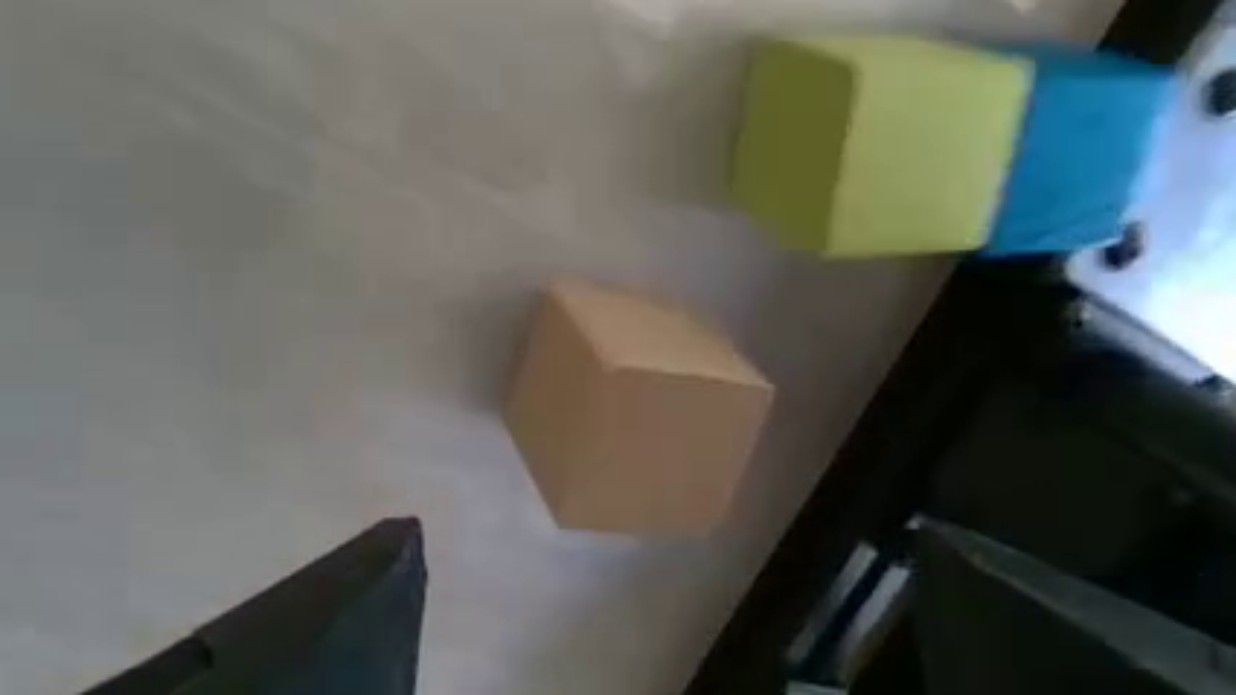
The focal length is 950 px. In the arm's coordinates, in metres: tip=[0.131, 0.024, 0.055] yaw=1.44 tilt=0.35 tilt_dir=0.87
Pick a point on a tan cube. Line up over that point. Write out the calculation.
Tan cube: at (635, 414)
Spot straight below the gripper: (579, 388)
Gap right in the image ≈ 0.007 m
Gap up in the image ≈ -0.003 m
Image right, in the arm's axes = (cos(yaw), sin(yaw)) = (cos(1.44), sin(1.44)) = (0.130, 0.991)
Image up, in the arm's axes = (-sin(yaw), cos(yaw)) = (-0.991, 0.130)
Move = gap right × image right + gap up × image up = 0.007 × (0.130, 0.991) + (-0.003) × (-0.991, 0.130) = (0.004, 0.007) m
Goal = tip + move = (0.131, 0.024) + (0.004, 0.007) = (0.135, 0.031) m
Distance to move = √(0.004² + 0.007²) = 0.008 m
Lined up before moving (within 0.02 m)? 0.008 < 0.02, so yes
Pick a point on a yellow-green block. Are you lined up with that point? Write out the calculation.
Yellow-green block: at (879, 114)
Spot straight below the gripper: (579, 388)
Gap right in the image ≈ 0.043 m
Gap up in the image ≈ 0.039 m
Image right, in the arm's axes = (cos(yaw), sin(yaw)) = (cos(1.44), sin(1.44)) = (0.130, 0.991)
Image up, in the arm's axes = (-sin(yaw), cos(yaw)) = (-0.991, 0.130)
Move = gap right × image right + gap up × image up = 0.043 × (0.130, 0.991) + 0.039 × (-0.991, 0.130) = (-0.033, 0.048) m
Goal = tip + move = (0.131, 0.024) + (-0.033, 0.048) = (0.098, 0.072) m
Distance to move = √((-0.033)² + 0.048²) = 0.058 m
Lined up (within 0.02 m)? 0.058 ≥ 0.02, so no
